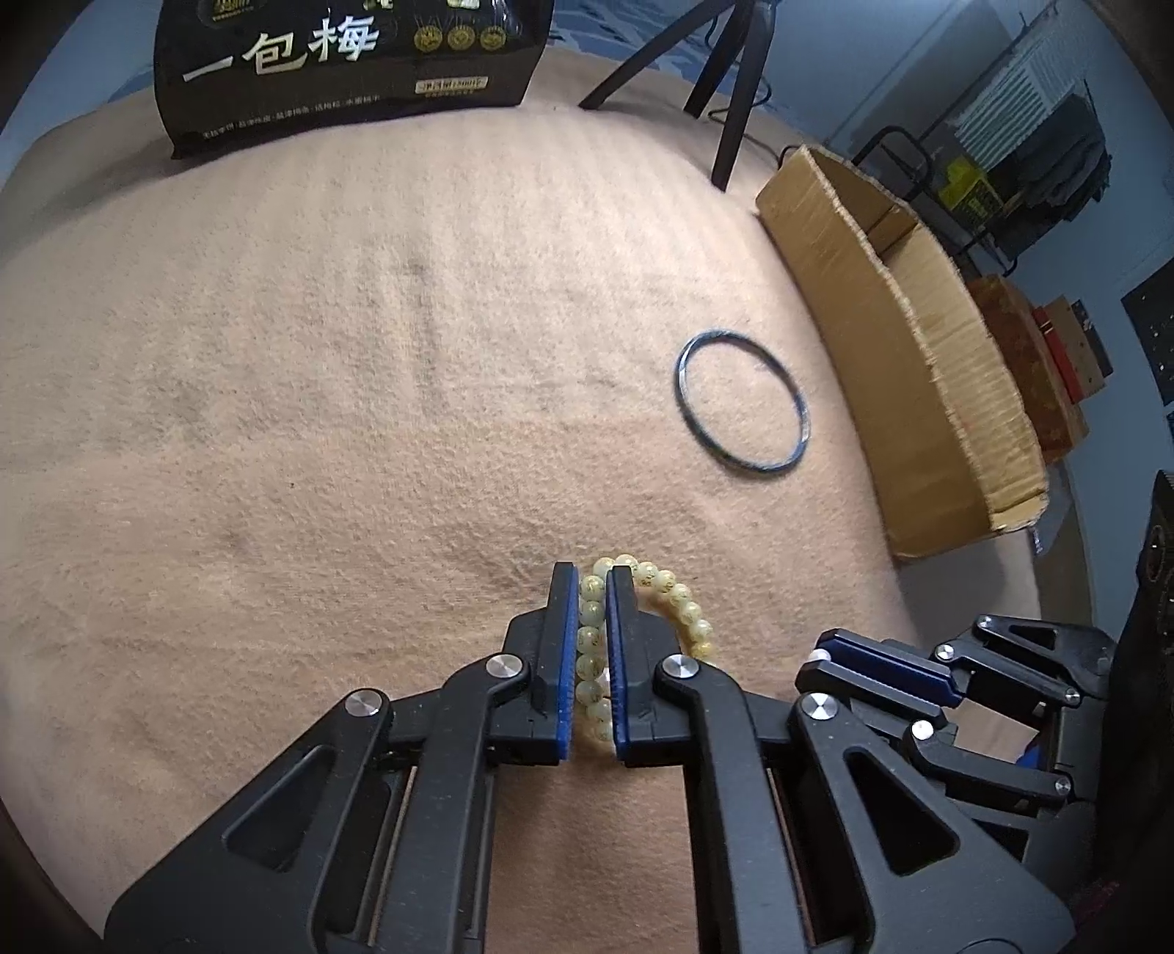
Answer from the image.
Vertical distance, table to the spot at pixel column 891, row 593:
0 millimeters
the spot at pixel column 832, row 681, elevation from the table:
31 millimeters
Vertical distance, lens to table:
134 millimeters
